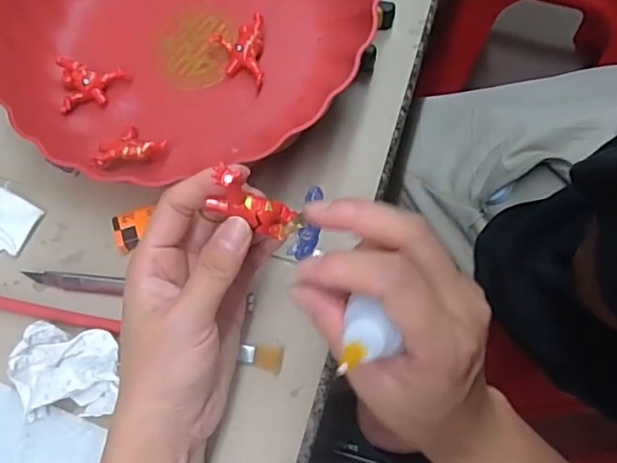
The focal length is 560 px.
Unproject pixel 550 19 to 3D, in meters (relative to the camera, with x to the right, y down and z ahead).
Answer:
(0.526, -0.463, 1.244)

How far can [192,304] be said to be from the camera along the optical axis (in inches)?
9.60

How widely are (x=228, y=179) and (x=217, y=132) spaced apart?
0.138 metres

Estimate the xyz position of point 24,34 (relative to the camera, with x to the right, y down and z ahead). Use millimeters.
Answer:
(-189, -131, 367)

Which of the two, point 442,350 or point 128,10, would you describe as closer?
point 442,350

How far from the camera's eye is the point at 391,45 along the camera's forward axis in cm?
40.5

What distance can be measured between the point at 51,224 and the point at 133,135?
7.6 centimetres

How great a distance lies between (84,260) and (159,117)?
0.354 ft

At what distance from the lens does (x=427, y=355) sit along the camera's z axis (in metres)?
0.211

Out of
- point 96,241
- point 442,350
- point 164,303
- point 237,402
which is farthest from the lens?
point 96,241

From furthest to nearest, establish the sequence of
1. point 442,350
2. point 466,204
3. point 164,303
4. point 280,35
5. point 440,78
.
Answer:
point 440,78, point 466,204, point 280,35, point 164,303, point 442,350

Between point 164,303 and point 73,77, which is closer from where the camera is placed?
point 164,303

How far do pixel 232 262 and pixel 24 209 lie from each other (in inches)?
6.75

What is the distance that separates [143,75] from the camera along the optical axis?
384mm

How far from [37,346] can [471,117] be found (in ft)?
1.377

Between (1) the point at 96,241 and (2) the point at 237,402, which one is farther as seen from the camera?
(1) the point at 96,241

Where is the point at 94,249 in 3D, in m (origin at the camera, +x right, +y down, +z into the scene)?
(-0.132, 0.011, 0.342)

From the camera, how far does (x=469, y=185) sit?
513mm

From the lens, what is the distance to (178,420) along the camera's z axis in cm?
24.6

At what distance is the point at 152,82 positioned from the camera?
15.07 inches

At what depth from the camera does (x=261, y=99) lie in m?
0.370

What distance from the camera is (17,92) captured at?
350 millimetres

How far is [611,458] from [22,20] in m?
0.935
